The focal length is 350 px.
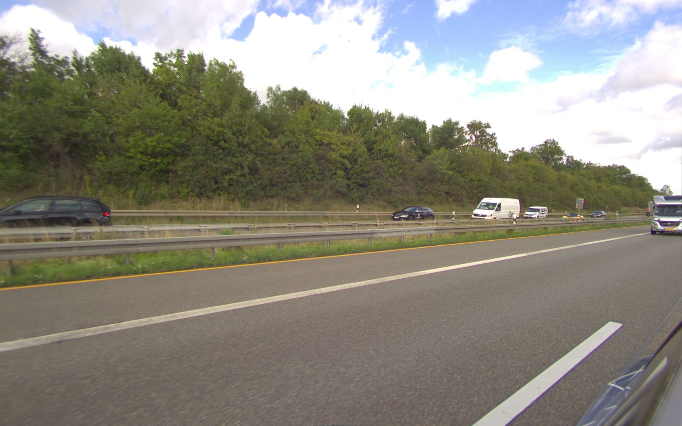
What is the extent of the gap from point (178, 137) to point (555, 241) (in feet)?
78.1

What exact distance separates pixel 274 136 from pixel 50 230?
25.0 m

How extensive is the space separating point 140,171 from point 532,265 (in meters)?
23.6

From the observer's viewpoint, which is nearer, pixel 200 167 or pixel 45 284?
pixel 45 284

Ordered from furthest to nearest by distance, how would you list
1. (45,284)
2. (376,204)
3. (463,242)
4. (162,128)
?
(376,204) > (162,128) > (463,242) > (45,284)

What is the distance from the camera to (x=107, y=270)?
7583mm

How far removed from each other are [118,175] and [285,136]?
1481 cm

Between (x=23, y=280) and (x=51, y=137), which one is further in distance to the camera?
(x=51, y=137)

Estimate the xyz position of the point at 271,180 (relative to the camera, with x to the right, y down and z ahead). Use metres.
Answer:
(-5.42, -2.25, 29.41)

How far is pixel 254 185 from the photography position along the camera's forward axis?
2824cm

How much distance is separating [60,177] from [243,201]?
36.0 feet

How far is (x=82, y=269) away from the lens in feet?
23.9

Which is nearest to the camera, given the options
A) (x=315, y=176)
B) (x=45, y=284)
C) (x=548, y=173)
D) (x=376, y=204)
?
(x=45, y=284)

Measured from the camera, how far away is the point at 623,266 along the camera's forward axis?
9.51 meters

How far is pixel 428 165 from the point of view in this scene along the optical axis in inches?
1712

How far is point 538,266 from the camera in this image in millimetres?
9229

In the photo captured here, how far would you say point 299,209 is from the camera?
1156 inches

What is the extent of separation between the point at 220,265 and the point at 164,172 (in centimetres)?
1927

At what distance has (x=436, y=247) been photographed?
13535 mm

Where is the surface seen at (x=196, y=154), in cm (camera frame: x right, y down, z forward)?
(-1035, -391, 2620)

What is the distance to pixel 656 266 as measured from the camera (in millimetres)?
9564

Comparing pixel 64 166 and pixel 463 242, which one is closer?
pixel 463 242

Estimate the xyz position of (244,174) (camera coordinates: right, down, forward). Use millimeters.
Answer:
(-7606, -2766, 29276)
